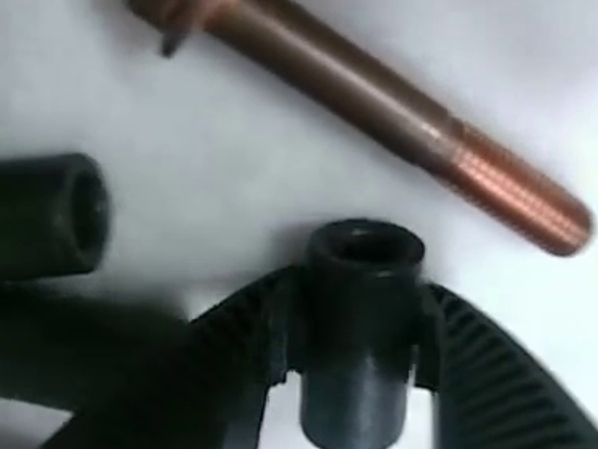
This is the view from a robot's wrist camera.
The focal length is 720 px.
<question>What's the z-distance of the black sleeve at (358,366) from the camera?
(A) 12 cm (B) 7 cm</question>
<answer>(A)</answer>
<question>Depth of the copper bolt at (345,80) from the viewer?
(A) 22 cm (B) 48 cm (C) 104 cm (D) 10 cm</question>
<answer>(D)</answer>
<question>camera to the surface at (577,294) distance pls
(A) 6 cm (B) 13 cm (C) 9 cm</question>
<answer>(B)</answer>
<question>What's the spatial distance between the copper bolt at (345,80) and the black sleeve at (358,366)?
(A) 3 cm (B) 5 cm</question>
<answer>(B)</answer>
